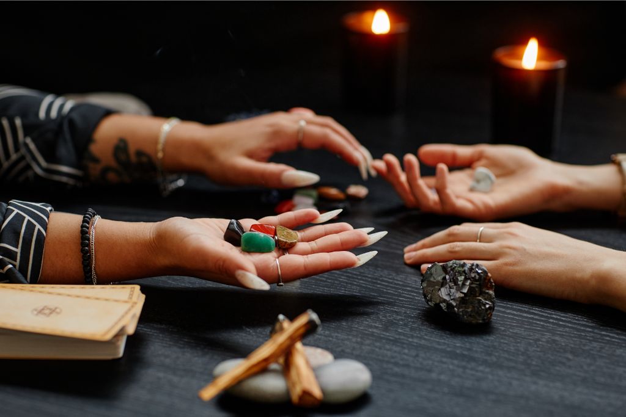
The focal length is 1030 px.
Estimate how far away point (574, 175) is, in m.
0.95
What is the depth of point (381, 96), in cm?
122.1
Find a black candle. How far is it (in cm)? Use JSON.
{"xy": [527, 97], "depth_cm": 105.6}
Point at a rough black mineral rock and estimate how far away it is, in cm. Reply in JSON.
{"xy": [460, 290], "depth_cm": 74.5}
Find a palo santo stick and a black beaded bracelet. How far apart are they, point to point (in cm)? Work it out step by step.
Palo santo stick: at (264, 355), depth ≈ 66.3 cm
Black beaded bracelet: at (85, 245), depth ≈ 78.6 cm
Gap across the image ≈ 15.7 cm
Depth gap = 78.6 − 66.3 = 12.3 cm
Total distance = √(gap across the image² + depth gap²) = √(15.7² + 12.3²) = 19.9 cm
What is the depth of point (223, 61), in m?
1.32
